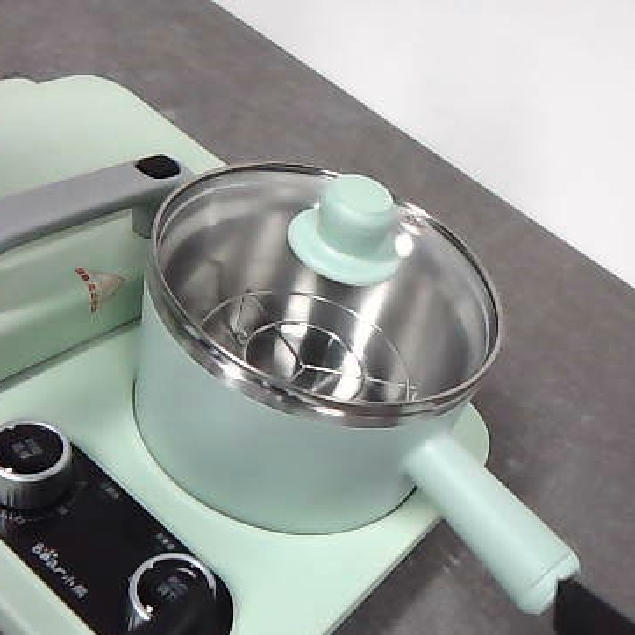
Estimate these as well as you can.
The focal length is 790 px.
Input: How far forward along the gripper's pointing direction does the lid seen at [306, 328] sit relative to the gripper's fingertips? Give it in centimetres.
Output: 29 centimetres
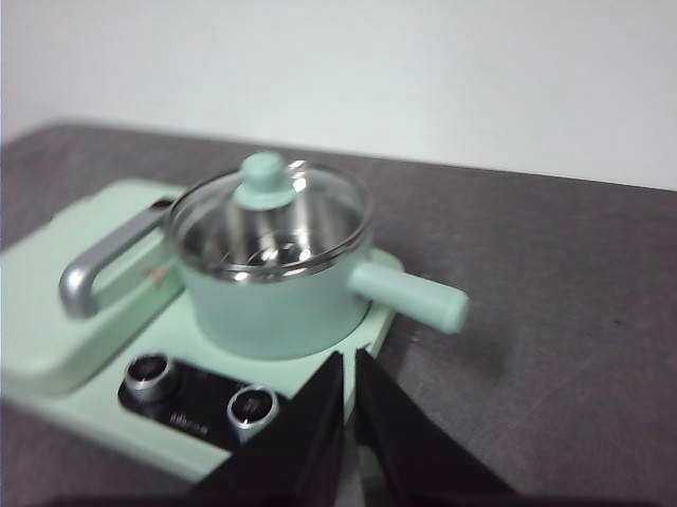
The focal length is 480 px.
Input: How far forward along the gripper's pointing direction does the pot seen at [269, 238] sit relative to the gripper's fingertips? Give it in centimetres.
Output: 30 centimetres
